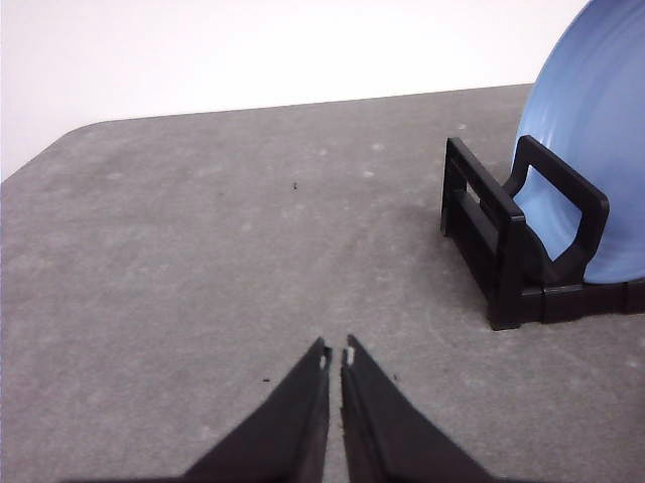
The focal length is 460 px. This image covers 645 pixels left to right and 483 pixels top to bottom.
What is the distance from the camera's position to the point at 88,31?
2.130 ft

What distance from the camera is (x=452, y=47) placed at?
665 millimetres

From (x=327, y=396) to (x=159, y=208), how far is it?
15.85 inches

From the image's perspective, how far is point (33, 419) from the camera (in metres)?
0.256

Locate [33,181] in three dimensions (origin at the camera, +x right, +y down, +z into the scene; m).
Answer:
(-0.358, -0.070, 0.546)

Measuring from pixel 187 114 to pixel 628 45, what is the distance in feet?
1.950

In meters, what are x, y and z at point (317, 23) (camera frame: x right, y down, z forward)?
(-0.025, -0.306, 0.647)

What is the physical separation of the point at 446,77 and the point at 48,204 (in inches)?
21.67

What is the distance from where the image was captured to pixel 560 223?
321mm

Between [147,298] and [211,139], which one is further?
[211,139]

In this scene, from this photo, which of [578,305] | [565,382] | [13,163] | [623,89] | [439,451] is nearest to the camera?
[439,451]

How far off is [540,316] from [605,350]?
0.124 feet

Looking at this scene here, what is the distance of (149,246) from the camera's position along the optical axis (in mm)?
399

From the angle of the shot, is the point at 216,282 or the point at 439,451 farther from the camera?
the point at 216,282

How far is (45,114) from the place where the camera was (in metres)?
0.710

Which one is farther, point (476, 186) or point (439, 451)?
point (476, 186)

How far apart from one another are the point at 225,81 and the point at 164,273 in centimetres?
42.0

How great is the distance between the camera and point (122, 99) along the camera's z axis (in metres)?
0.700

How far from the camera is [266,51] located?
665 mm

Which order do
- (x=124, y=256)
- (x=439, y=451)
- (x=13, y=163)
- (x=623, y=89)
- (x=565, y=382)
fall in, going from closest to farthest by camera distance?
1. (x=439, y=451)
2. (x=565, y=382)
3. (x=623, y=89)
4. (x=124, y=256)
5. (x=13, y=163)

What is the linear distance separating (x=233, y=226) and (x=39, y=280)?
15.8 cm

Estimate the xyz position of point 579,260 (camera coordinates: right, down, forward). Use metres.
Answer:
(0.143, 0.011, 0.269)

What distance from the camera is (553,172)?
301 millimetres
